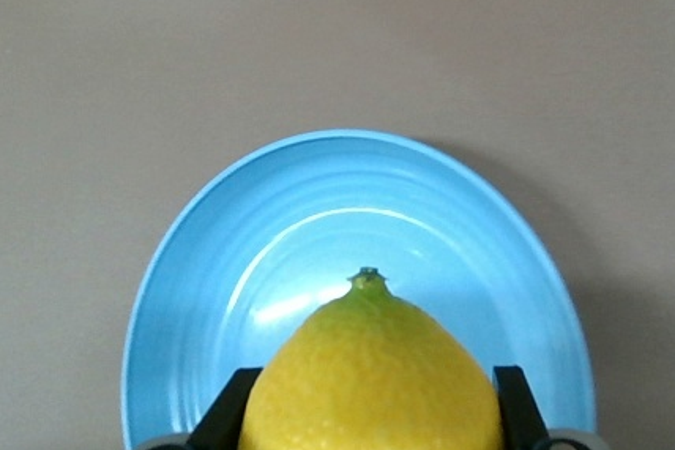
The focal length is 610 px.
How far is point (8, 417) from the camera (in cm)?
32.1
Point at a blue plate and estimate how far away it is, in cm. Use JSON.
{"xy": [316, 206], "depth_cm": 25.6}
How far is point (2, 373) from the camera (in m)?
0.327
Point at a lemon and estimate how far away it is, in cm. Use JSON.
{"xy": [372, 441], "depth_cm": 11.4}
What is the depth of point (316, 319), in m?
0.146
